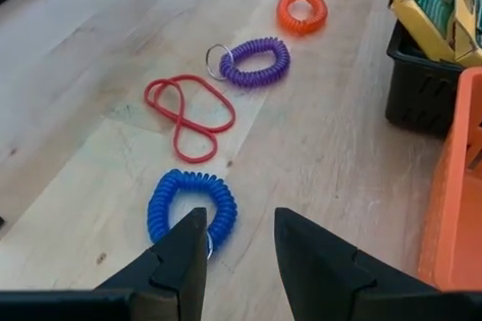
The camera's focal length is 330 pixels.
From the camera's view, a person staring at the blue coil near (186, 181) hears 'look at the orange coil near (300, 27)'. Which way do they turn, right or left?
Answer: right
If I crop a thin strip at a time from the left side, which of the orange coil near (300, 27) or the blue coil near (186, 181) stays in the picture longer?
Answer: the orange coil
In a NumPy image array indexed as img[row, col] with row 0 at the top, is the row index of the orange coil near (300, 27) larger than that of the purple coil near (250, 79)?
Answer: no
Does reaching the orange coil near (300, 27) with the camera take a longer move than reaching the blue coil near (186, 181)?
Answer: yes
